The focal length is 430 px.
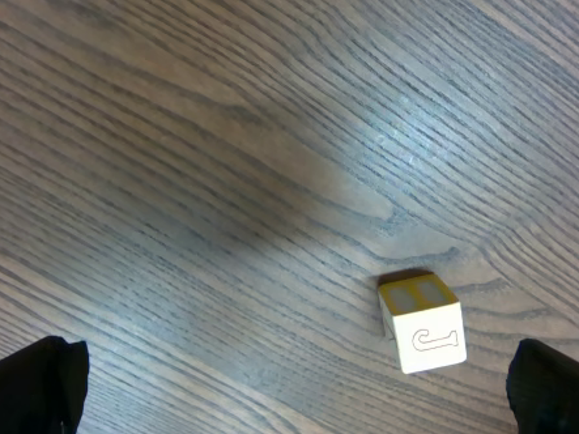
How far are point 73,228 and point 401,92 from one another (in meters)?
0.162

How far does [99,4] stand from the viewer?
170mm

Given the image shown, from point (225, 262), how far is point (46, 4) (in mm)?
133

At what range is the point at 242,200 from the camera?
196 mm

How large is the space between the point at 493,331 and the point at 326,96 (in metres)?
0.147

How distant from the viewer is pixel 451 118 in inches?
7.39

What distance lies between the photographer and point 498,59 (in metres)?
0.181

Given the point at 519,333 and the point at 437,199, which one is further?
the point at 519,333

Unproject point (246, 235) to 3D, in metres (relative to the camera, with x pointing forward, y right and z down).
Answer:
(0.201, -0.020, 0.009)

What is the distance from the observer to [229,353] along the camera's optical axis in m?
0.219

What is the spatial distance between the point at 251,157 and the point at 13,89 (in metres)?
0.106

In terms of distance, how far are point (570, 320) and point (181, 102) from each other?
0.221m

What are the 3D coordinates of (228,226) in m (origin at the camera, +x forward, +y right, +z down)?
(0.199, -0.029, 0.005)

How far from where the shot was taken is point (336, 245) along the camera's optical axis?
204 millimetres

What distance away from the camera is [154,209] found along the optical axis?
19.5 cm

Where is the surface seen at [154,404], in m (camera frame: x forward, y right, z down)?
(0.227, -0.072, 0.101)

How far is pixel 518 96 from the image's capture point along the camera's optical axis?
186 millimetres

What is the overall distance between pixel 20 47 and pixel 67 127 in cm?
3.6

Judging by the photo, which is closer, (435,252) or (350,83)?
(350,83)

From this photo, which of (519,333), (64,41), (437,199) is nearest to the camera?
(64,41)

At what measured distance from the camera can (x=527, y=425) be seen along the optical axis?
85 millimetres

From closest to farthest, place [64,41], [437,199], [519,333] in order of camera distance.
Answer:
[64,41] → [437,199] → [519,333]

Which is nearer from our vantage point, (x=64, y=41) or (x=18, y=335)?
(x=64, y=41)
